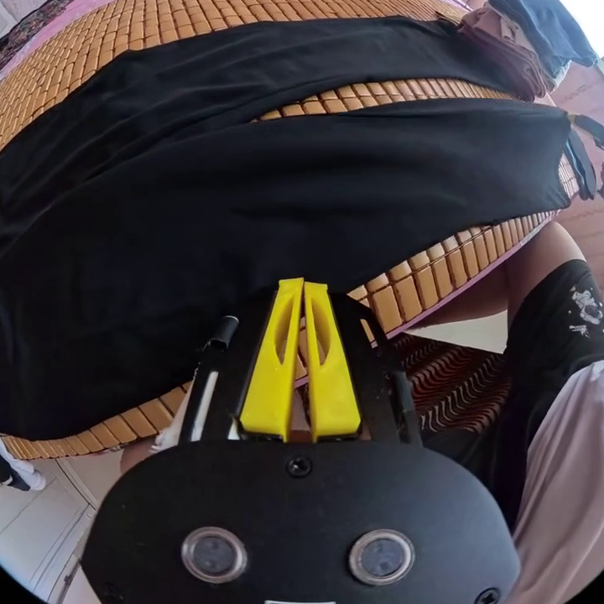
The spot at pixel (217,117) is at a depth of 175 mm.
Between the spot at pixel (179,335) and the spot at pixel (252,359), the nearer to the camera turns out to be the spot at pixel (252,359).
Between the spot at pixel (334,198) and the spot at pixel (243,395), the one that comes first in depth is the spot at pixel (243,395).
